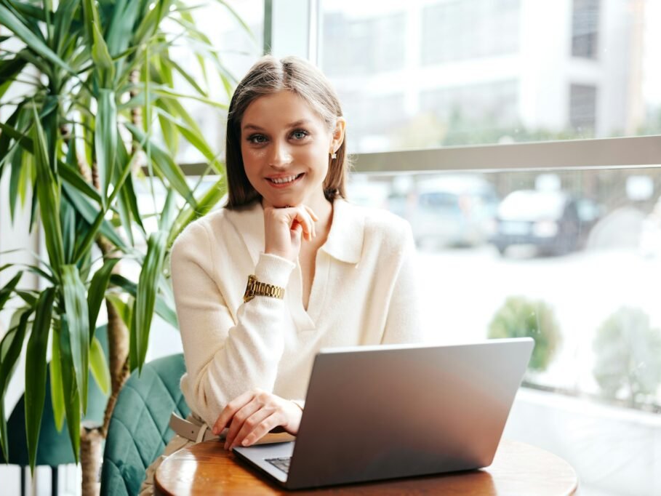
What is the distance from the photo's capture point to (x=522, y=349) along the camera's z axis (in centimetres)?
107

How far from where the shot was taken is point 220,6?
114 inches

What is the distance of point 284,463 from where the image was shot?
3.72 feet

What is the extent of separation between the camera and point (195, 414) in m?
1.57

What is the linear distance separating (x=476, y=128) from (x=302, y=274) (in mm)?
714

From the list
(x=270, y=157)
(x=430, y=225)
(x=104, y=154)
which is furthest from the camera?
(x=430, y=225)

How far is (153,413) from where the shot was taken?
71.5 inches

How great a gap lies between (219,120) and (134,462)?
51.6 inches

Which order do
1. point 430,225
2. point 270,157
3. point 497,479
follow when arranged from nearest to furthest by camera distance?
1. point 497,479
2. point 270,157
3. point 430,225

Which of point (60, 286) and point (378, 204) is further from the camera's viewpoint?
point (378, 204)

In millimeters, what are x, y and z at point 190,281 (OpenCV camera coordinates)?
(-284, 69, 1548)

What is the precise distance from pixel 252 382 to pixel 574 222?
2.93 ft

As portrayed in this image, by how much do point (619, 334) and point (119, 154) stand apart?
1319 mm

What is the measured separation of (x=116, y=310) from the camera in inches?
87.0

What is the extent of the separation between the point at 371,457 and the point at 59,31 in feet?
4.95

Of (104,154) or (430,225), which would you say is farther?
(430,225)

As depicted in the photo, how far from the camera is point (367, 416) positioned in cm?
100

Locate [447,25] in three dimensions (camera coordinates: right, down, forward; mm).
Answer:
(332, -630, 2147)

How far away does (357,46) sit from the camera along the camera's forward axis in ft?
7.94

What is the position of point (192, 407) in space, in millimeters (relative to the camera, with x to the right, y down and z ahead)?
(-273, 316, 1507)

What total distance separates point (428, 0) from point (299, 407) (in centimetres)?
137

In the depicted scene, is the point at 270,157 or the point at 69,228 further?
the point at 69,228

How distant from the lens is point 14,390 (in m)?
3.35
